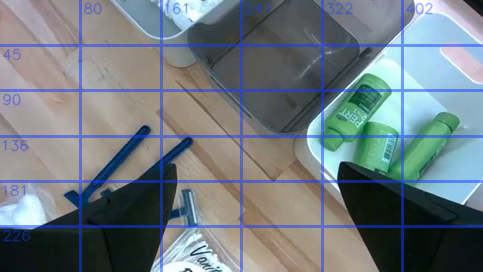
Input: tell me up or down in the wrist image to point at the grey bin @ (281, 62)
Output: up
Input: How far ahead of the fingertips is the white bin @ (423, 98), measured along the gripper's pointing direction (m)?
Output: 0.201 meters
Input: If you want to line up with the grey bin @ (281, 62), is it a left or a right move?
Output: right
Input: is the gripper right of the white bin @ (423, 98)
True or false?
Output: false
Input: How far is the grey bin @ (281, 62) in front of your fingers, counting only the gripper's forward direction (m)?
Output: 0.222 meters
